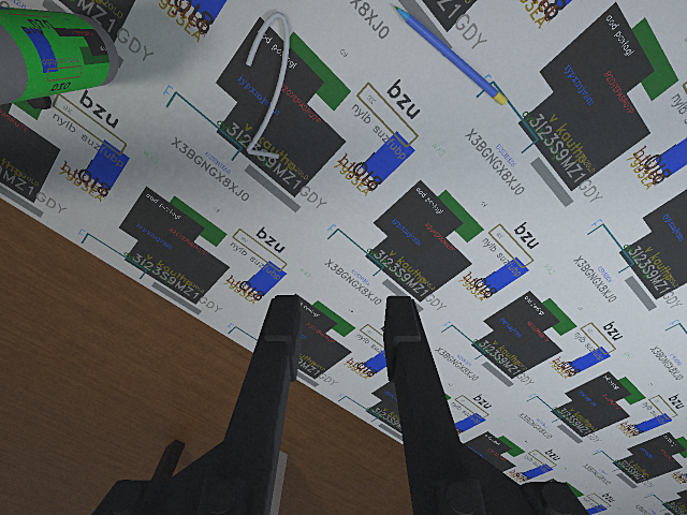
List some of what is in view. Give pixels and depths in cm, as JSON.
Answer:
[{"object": "bottle", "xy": [52, 54], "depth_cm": 25.5}, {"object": "pen", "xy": [452, 56], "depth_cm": 31.4}]

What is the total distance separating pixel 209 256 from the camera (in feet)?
1.441

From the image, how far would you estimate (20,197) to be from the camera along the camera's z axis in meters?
0.404

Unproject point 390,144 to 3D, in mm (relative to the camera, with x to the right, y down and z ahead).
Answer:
(48, -115, 363)

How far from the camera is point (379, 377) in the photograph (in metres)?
0.546

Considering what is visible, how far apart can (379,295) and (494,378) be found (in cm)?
23.8

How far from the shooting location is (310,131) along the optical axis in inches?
14.09

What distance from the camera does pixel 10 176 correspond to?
39.1 cm

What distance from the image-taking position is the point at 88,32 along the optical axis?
29.5 centimetres

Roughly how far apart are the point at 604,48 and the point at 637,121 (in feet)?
0.267

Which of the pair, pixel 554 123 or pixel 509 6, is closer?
pixel 509 6

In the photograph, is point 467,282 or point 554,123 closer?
point 554,123

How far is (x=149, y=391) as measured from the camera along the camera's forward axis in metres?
1.882

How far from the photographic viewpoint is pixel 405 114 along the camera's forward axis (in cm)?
34.7

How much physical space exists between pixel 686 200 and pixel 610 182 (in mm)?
90

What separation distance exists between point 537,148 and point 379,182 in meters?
0.162

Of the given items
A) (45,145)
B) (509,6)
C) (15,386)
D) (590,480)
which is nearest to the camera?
(509,6)

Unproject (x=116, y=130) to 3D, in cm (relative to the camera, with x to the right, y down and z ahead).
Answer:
(-23.1, -12.9, 36.2)
